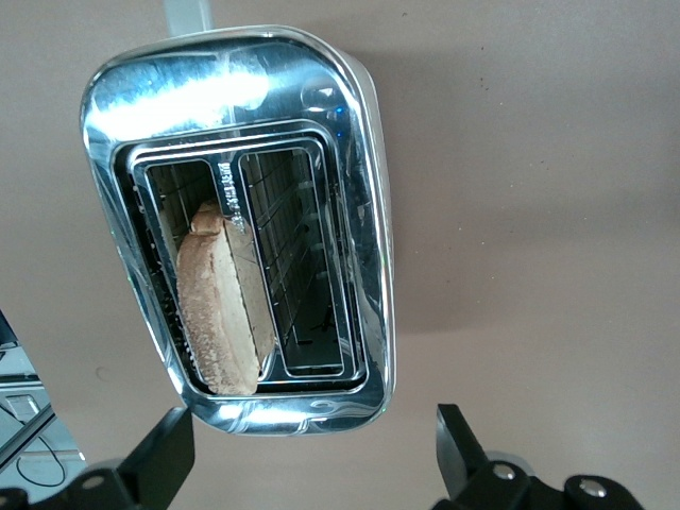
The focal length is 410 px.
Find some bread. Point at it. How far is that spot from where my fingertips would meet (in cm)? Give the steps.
Where the fingertips would meet: at (317, 415), depth ≈ 16.4 cm
Bread: at (223, 298), depth ≈ 20.4 cm
Forward = object depth − fingertip depth = 20.4 − 16.4 = 4.0 cm
Right of the fingertips ≈ -4.9 cm
Down from the fingertips ≈ -4.3 cm
Total distance = √(forward² + right² + down²) = √(4.0² + (-4.9)² + (-4.3)²) = 7.6 cm
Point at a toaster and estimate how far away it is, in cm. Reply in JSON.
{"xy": [253, 121], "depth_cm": 19.6}
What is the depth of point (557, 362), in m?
0.46
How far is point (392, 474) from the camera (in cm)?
55.4
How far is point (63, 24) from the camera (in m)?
0.36
